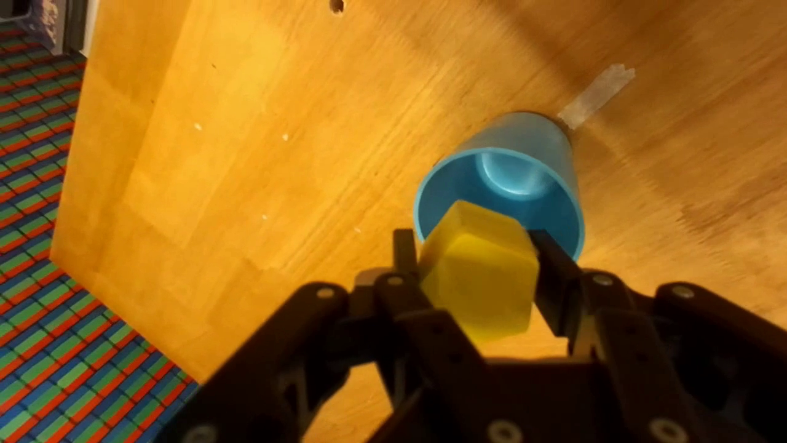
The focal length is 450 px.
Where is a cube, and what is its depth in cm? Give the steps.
Position in the image: (482, 280)
Edges: (435, 226), (530, 314)
Size in the image = √((530 − 435)² + (314 − 226)²) = 129 px
Physical size ≈ 4.4 cm
Depth = focal length × physical size ÷ size in the image = 450 × 4.4 ÷ 129 = 15.3 cm
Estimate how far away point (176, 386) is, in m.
0.78
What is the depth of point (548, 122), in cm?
24.9
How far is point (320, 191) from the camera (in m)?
0.35
